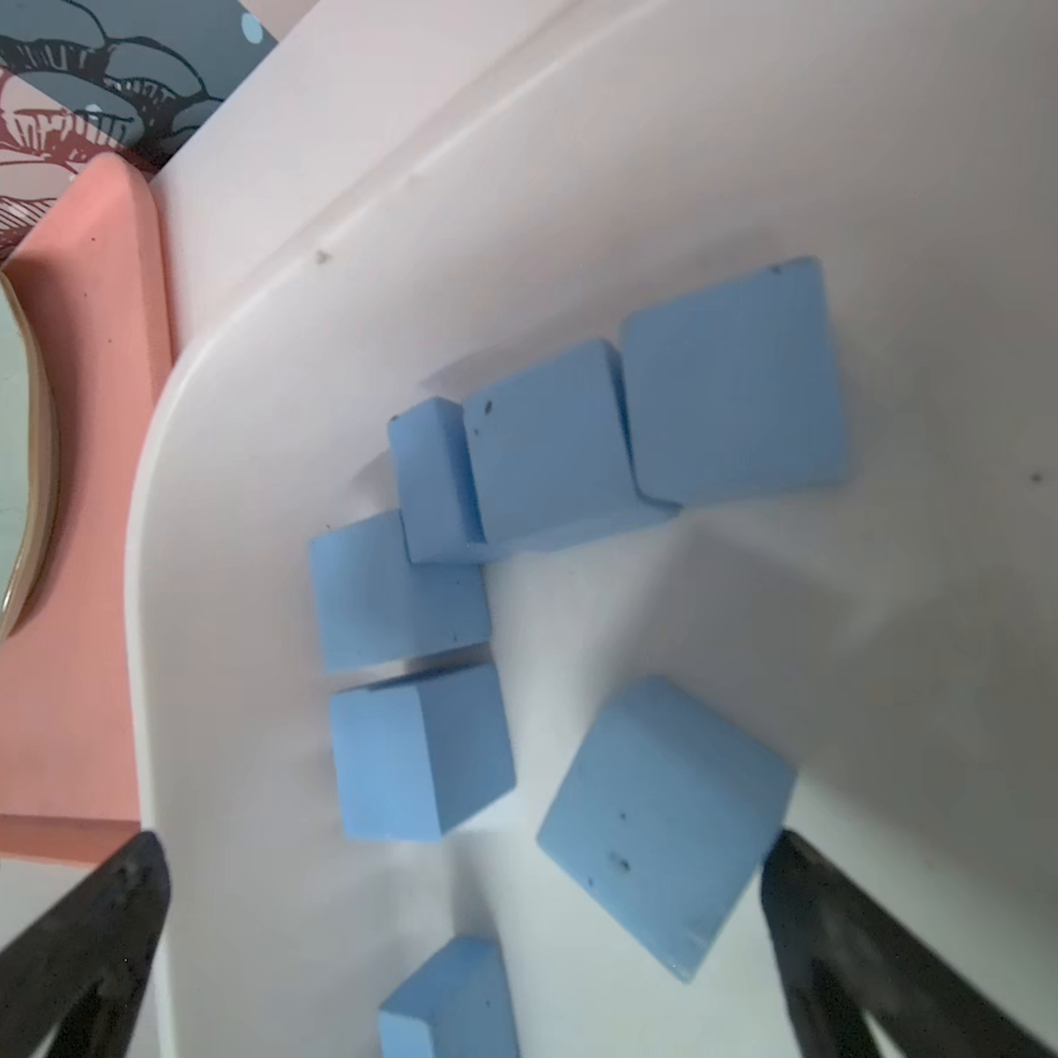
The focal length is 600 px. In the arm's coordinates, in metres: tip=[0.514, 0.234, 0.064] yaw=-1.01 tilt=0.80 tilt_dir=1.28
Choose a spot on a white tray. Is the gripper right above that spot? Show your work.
White tray: at (1008, 633)
Going straight down, the gripper lands at: (522, 826)
Error right in the image ≈ 0.073 m
Error up in the image ≈ 0.035 m
Image right, in the arm's axes = (cos(yaw), sin(yaw)) = (cos(-1.01), sin(-1.01)) = (0.532, -0.847)
Image up, in the arm's axes = (-sin(yaw), cos(yaw)) = (0.847, 0.532)
Move = error right × image right + error up × image up = 0.073 × (0.532, -0.847) + 0.035 × (0.847, 0.532) = (0.068, -0.043) m
New position = tip + move = (0.514, 0.234) + (0.068, -0.043) = (0.582, 0.191) m
Length of the move = √(0.068² + (-0.043)²) = 0.080 m
Lined up (within 0.02 m)? 0.080 ≥ 0.02, so no
